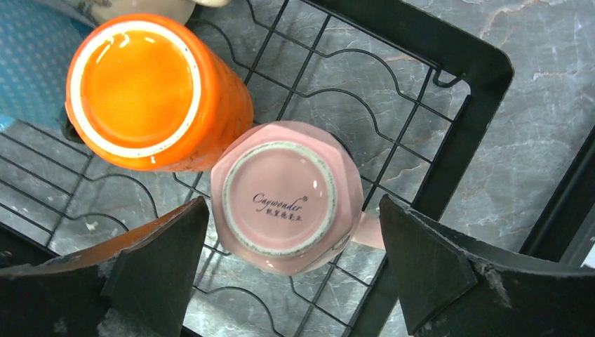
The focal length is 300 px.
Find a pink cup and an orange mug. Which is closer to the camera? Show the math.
Pink cup: pixel (288, 193), depth ≈ 12.6 cm
Orange mug: pixel (160, 110), depth ≈ 15.6 cm
Compare the depths: 12.6 < 15.6
Closer: pink cup
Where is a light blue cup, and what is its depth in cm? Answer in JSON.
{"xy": [42, 35], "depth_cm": 17.1}
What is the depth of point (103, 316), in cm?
6.9
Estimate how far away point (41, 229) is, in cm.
27.4
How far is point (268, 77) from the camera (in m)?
0.239
